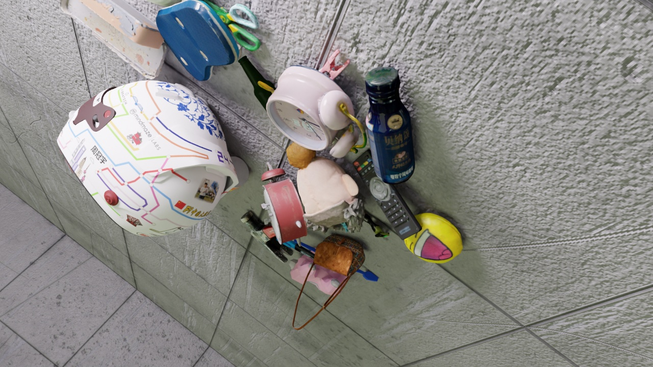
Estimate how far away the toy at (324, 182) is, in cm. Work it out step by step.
Opposite edges: (297, 144), (323, 231)
True size ~ 14.5 cm
Apparent size = sqrt((323 - 297)**2 + (231 - 144)**2) = 91 px
Focal length ~ 470 px
Depth = focal length * true size / apparent size = 470 * 14.5 / 91 = 74.9 cm
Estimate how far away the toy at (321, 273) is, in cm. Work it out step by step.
Opposite edges: (292, 265), (337, 289)
True size ~ 11.0 cm
Apparent size = sqrt((337 - 292)**2 + (289 - 265)**2) = 51 px
Depth = focal length * true size / apparent size = 470 * 11.0 / 51 = 101.4 cm
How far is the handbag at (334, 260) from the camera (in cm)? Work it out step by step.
Opposite edges: (357, 241), (291, 326)
True size ~ 19.7 cm
Apparent size = sqrt((357 - 291)**2 + (326 - 241)**2) = 108 px
Depth = focal length * true size / apparent size = 470 * 19.7 / 108 = 85.7 cm
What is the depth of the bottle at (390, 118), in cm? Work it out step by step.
Opposite edges: (378, 66), (398, 183)
True size ~ 15.1 cm
Apparent size = sqrt((398 - 378)**2 + (183 - 66)**2) = 119 px
Depth = focal length * true size / apparent size = 470 * 15.1 / 119 = 59.6 cm
